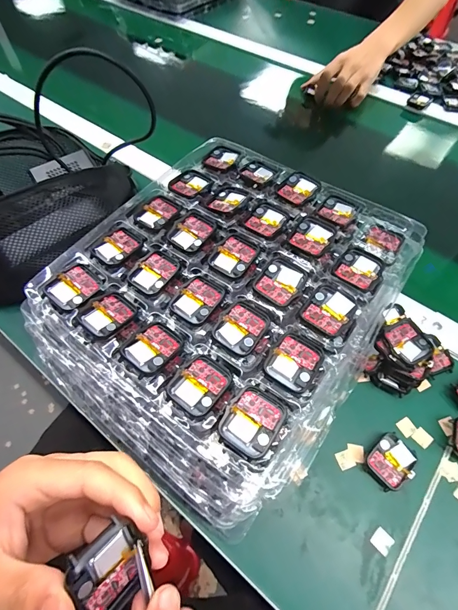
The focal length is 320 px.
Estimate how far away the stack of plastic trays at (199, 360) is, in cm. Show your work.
Endpoints: (403, 214), (173, 496)
True span ≈ 36.8 cm
Apparent span = √((403 - 173)² + (496 - 214)²) = 364 px
Distance from the camera = focal length · true span / apparent span = 320 · 36.8 / 364 = 32.4 cm
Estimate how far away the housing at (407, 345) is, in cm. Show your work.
Endpoints: (397, 321), (417, 363)
True span ≈ 4.8 cm
Apparent span = √((417 - 397)² + (363 - 321)²) = 47 px
Distance from the camera = focal length · true span / apparent span = 320 · 4.8 / 47 = 32.7 cm
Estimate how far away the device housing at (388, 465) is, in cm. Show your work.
Endpoints: (376, 442), (412, 478)
True span ≈ 4.8 cm
Apparent span = √((412 - 376)² + (478 - 442)²) = 51 px
Distance from the camera = focal length · true span / apparent span = 320 · 4.8 / 51 = 30.1 cm
